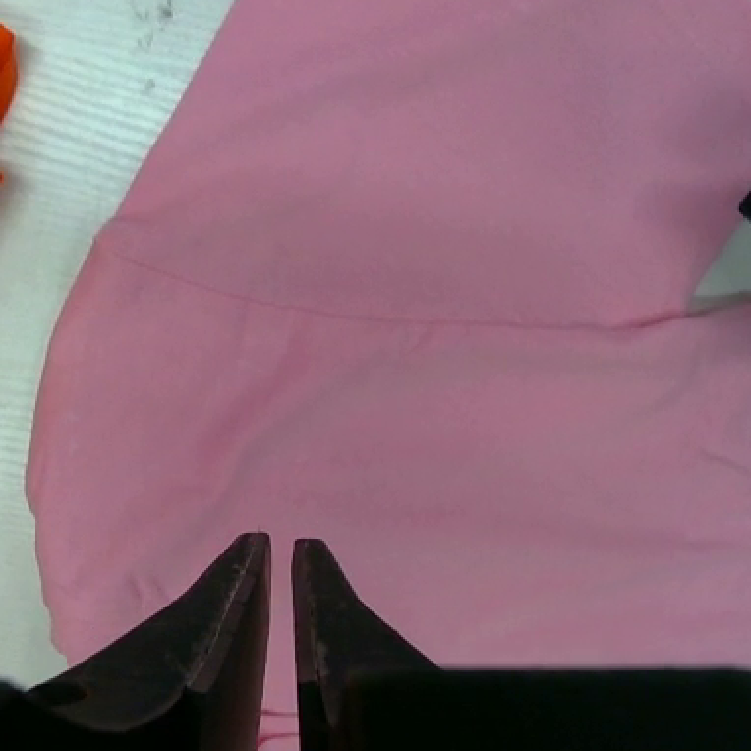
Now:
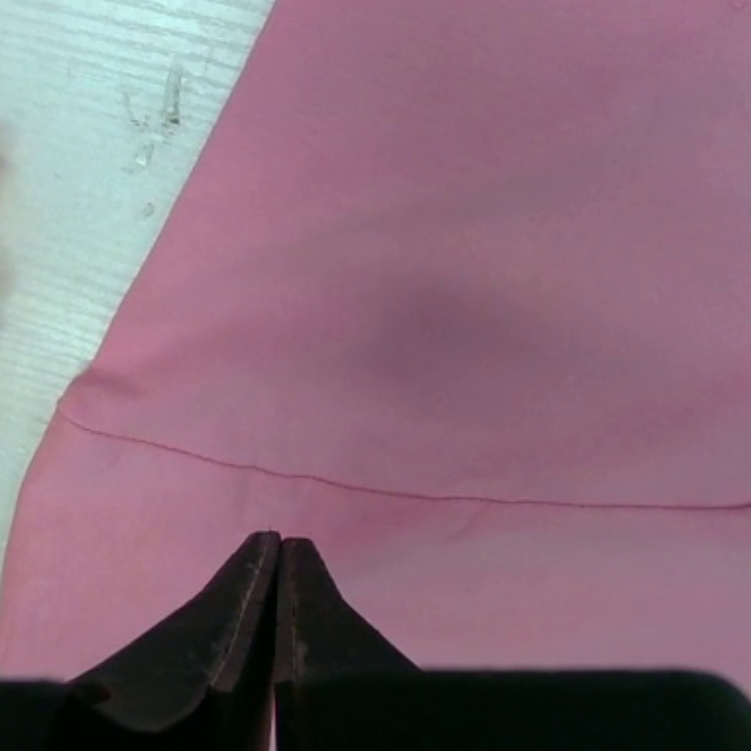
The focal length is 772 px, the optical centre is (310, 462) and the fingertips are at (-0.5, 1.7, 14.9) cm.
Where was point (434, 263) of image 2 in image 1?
[384, 123]
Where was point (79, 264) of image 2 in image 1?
[95, 133]
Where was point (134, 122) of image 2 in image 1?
[137, 15]
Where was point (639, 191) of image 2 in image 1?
[525, 68]
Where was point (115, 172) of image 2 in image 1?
[122, 56]
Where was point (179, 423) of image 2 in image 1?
[192, 259]
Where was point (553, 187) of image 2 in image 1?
[465, 64]
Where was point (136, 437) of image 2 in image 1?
[157, 272]
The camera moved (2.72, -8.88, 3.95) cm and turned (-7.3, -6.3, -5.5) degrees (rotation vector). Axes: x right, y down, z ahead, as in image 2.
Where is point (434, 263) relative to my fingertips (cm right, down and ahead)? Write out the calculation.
Match in image 1: (384, 123)
Lens distortion: small
Corrected for the turn = (384, 123) rotated by (7.3, 6.3, 5.5) degrees = (519, 4)
Disparity in y = 4 - 263 = -259 px
Pixels from centre = 4 - 462 = -458 px
Depth = (focal length · move down - pixels from centre · move ahead) / disparity = (772 · (-8.88) - (-458) · 3.95) / (-259) = (-6855.36 - (-1809.1)) / (-259) = -5046.26 / (-259) = 19.5 cm
Right of the camera = (x - centre x) · depth / focal length = (434 - 310) · 19.5 / 772 = 3.1 cm
Down from the camera = (y - centre y) · depth / focal length = (263 - 462) · 19.5 / 772 = -5.0 cm
Offset = (right, down, depth) - fingertips = (3.1, -5.0, 19.5) - (-0.5, 1.7, 14.9) = (3.6, -6.7, 4.6) cm
Between the fingers? no
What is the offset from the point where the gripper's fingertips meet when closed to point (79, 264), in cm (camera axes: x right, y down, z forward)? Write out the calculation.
Match in image 1: (95, 133)
Lens distortion: small
Corrected for the turn = (95, 133) rotated by (7.3, 6.3, 5.5) degrees = (211, 2)
Disparity in y = 2 - 264 = -262 px
Pixels from centre = 2 - 462 = -460 px
Depth = (focal length · move down - pixels from centre · move ahead) / disparity = (772 · (-8.88) - (-460) · 3.95) / (-262) = (-6855.36 - (-1817)) / (-262) = -5038.36 / (-262) = 19.2 cm
Right of the camera = (x - centre x) · depth / focal length = (79 - 310) · 19.2 / 772 = -5.7 cm
Down from the camera = (y - centre y) · depth / focal length = (264 - 462) · 19.2 / 772 = -4.9 cm
Offset = (right, down, depth) - fingertips = (-5.7, -4.9, 19.2) - (-0.5, 1.7, 14.9) = (-5.2, -6.6, 4.3) cm
Between the fingers? no
